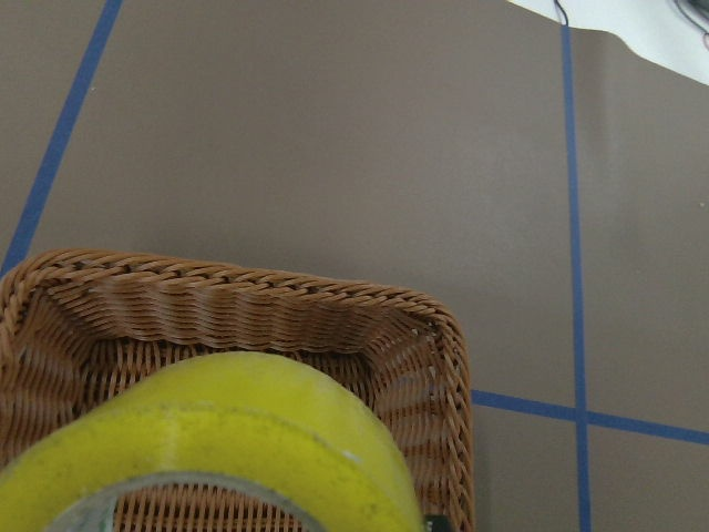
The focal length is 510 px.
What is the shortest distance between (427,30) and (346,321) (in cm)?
29.9

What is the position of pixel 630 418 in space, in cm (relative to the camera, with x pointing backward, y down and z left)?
(-40.3, 11.8, -21.7)

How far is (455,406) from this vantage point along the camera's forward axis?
0.953 ft

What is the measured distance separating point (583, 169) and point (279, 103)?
279 mm

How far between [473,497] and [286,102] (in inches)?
11.84

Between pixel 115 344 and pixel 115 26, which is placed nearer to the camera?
pixel 115 344

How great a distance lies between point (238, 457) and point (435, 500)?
212mm

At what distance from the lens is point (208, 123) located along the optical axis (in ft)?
1.215

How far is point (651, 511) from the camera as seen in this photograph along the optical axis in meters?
0.383

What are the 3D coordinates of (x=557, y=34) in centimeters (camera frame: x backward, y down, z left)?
(-51.7, -23.5, -20.5)

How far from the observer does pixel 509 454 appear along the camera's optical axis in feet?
1.188

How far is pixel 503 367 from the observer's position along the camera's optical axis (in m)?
0.382

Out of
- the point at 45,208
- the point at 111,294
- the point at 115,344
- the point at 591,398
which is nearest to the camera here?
the point at 111,294

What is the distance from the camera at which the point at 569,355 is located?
403 millimetres

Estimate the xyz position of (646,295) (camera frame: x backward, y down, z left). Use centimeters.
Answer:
(-44.6, 2.4, -25.3)

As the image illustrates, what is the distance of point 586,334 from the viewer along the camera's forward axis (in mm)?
414

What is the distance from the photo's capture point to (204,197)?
0.352 metres

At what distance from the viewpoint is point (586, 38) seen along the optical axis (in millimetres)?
529

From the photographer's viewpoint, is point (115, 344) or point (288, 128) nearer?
point (115, 344)

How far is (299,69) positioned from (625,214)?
1.036 ft

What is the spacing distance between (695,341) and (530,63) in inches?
11.55

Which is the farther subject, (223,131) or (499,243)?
(499,243)

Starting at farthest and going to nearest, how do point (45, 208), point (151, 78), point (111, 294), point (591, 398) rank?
point (591, 398)
point (151, 78)
point (45, 208)
point (111, 294)
